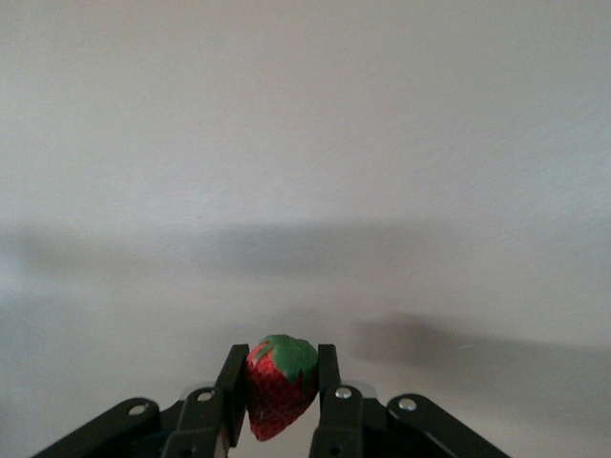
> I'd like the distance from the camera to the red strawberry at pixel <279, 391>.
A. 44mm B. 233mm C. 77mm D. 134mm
D
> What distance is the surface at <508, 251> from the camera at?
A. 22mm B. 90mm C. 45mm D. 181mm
D
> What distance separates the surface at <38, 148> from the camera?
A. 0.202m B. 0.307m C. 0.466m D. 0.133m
B
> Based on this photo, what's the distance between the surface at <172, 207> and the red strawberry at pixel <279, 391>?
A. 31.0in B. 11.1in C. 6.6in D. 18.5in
C
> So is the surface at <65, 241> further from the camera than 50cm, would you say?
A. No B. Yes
A
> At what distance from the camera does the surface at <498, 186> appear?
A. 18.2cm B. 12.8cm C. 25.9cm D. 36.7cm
A
